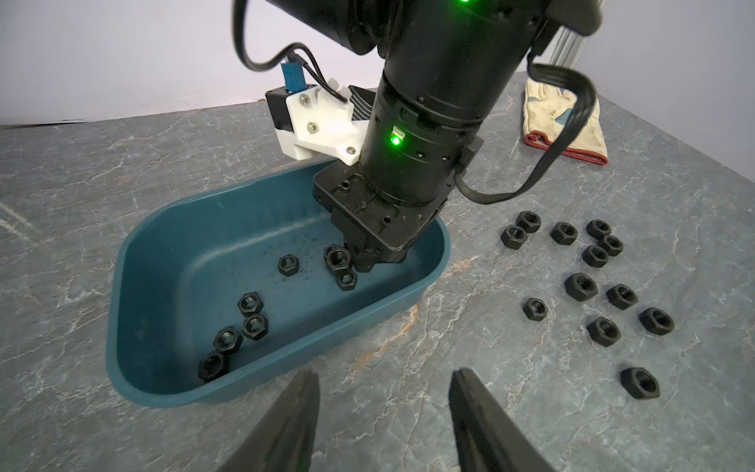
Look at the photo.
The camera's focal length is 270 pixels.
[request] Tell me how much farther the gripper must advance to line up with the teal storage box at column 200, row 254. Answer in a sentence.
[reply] Depth-wise, along the approach, the teal storage box at column 200, row 254 lies in front of the fingers by 168 mm.
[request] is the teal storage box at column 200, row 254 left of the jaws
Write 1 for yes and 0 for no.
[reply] 1
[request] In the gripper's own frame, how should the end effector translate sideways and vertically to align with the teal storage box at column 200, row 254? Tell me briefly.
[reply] It's 182 mm to the left and 52 mm down.
